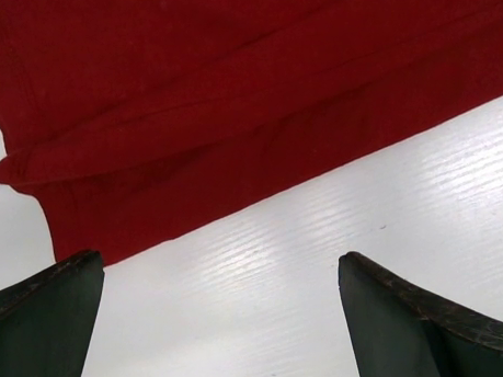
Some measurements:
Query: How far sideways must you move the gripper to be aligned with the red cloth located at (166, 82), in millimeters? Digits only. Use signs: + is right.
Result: -33
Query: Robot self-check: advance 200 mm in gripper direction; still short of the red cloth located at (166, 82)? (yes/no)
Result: no
